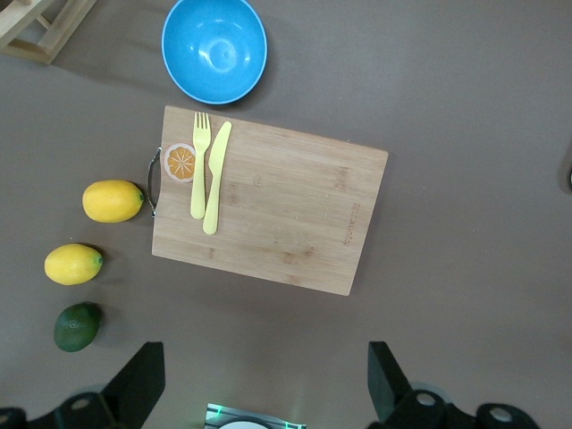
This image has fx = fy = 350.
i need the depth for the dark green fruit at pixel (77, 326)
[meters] Close to 0.556m.
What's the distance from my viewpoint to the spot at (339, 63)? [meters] 0.481m, roughly.
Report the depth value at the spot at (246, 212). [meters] 0.536m, roughly.
